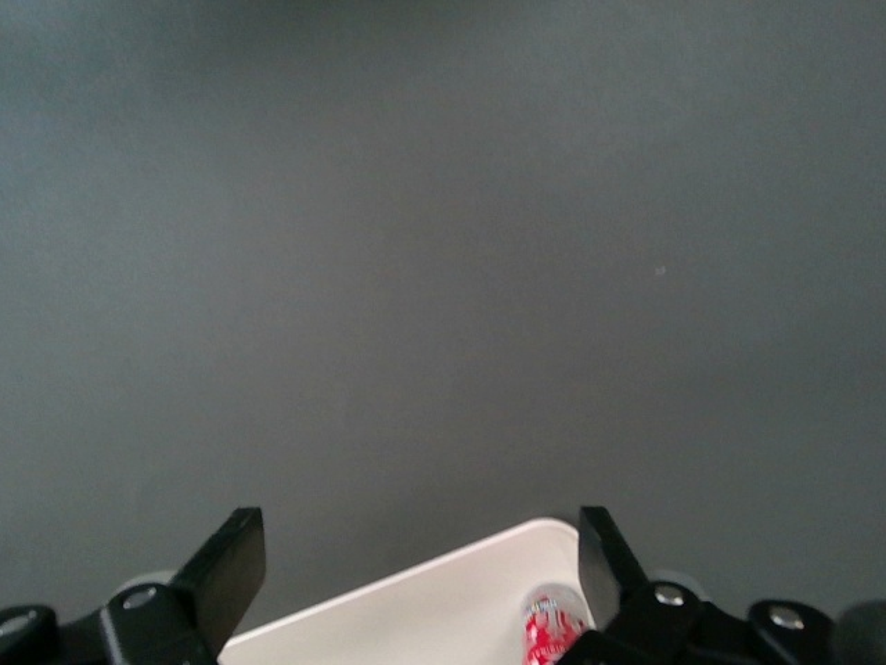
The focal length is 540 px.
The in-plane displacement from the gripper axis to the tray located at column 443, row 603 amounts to 0.004 m right and 0.206 m down.
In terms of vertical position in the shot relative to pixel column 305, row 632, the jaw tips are further up.
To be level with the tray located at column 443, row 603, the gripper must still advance 0.261 m.
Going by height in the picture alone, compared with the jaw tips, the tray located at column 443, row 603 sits lower.
